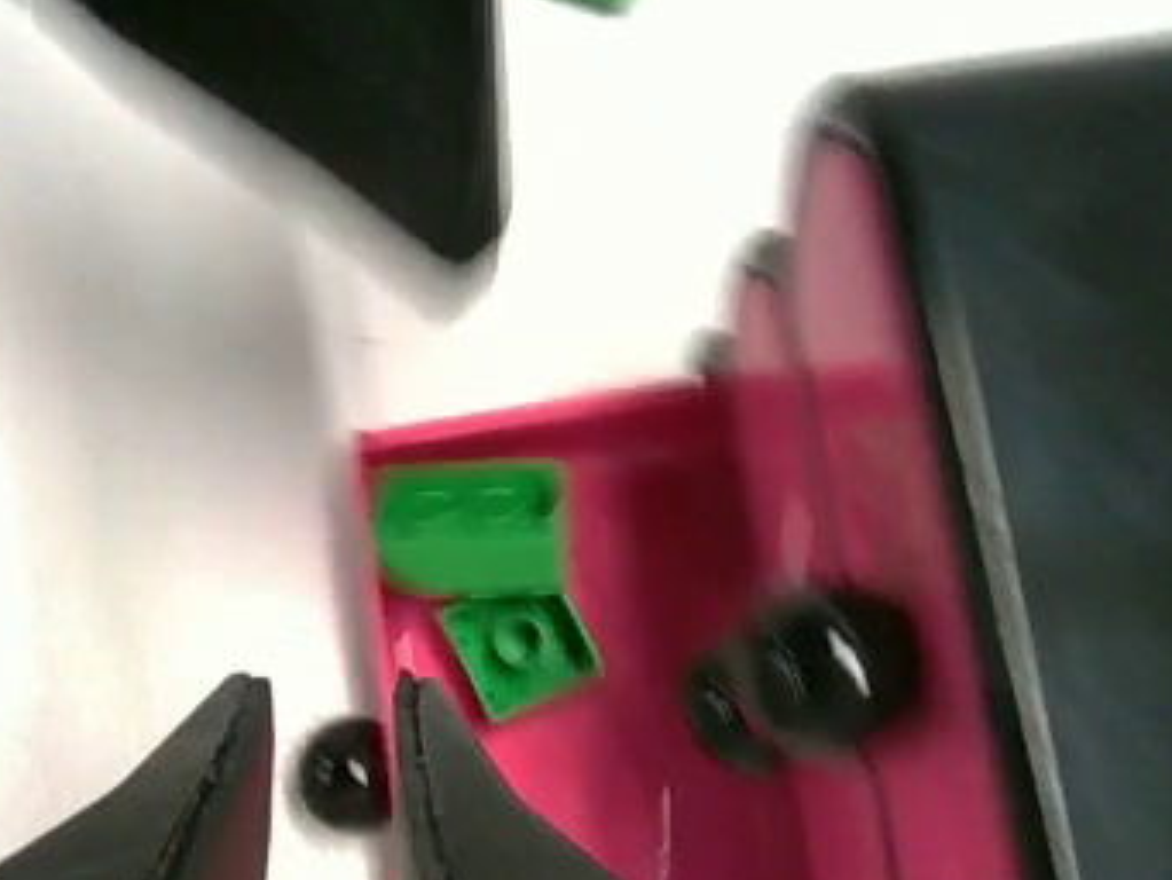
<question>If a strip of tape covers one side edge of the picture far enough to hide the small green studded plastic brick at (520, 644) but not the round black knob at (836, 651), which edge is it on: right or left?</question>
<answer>Left</answer>
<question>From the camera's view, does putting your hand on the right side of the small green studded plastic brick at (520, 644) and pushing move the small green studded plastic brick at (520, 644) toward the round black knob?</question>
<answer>No</answer>
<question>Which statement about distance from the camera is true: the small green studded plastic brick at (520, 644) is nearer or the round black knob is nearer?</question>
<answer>The round black knob is nearer</answer>
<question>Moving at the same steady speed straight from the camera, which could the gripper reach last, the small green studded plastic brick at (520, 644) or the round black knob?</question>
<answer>The small green studded plastic brick</answer>
